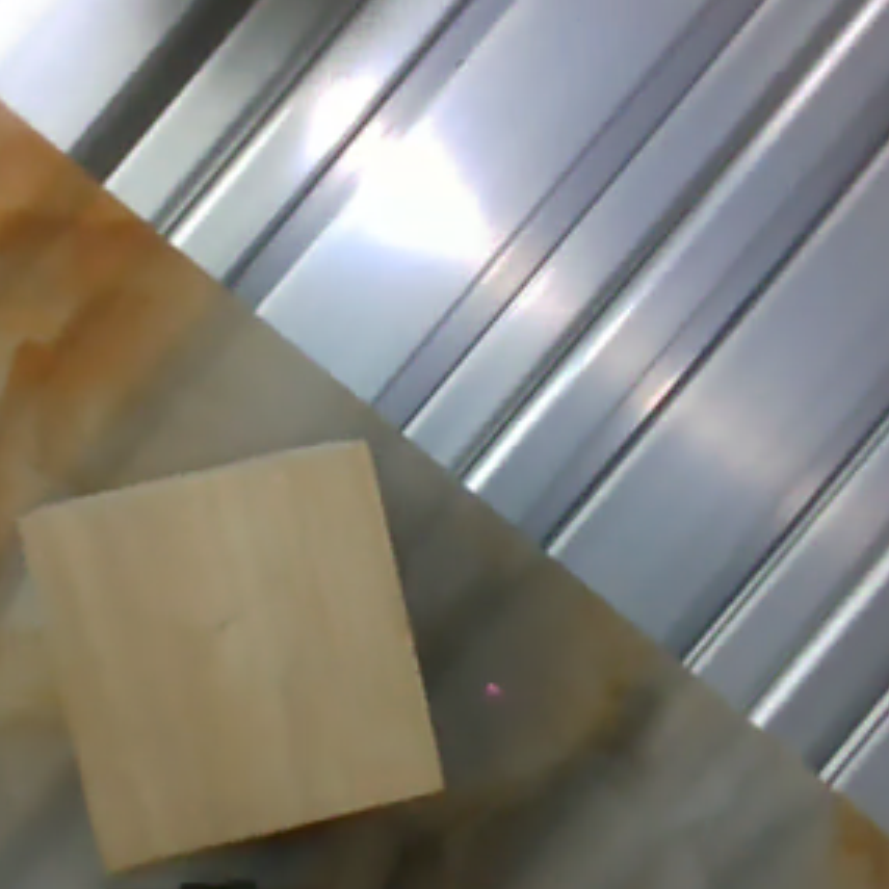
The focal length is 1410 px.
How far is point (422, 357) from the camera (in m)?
0.294
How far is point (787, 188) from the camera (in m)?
0.301
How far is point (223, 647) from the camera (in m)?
0.232
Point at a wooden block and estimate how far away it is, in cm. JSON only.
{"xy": [226, 631], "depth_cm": 23.2}
